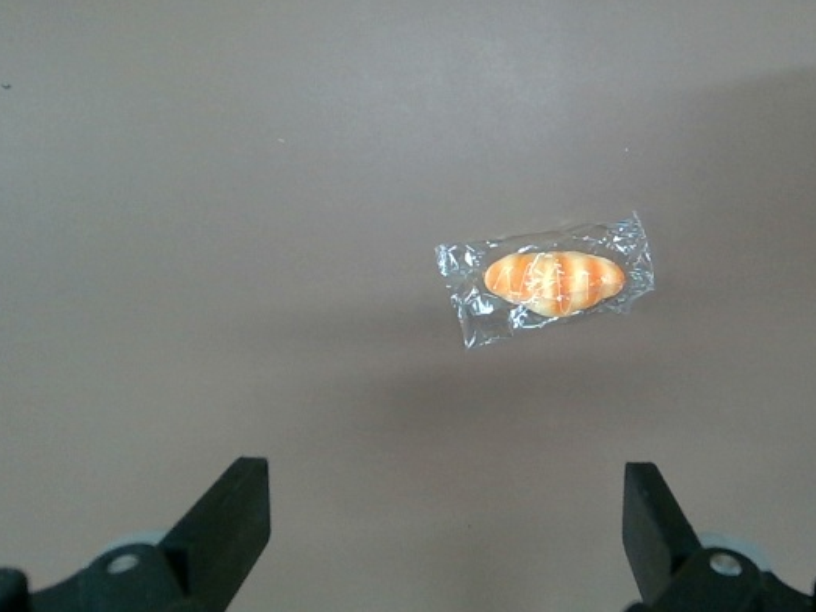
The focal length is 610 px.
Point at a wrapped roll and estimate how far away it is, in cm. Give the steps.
Pixel: (553, 278)
Opposite edges: (484, 284), (623, 284)
Apparent size = 623 - 484 = 139 px
Real size ≈ 13.1 cm
Depth = focal length * real size / apparent size = 610 * 13.1 / 139 = 57.5 cm
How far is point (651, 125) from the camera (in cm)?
57.4
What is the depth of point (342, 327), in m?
0.583
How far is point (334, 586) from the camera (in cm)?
61.2
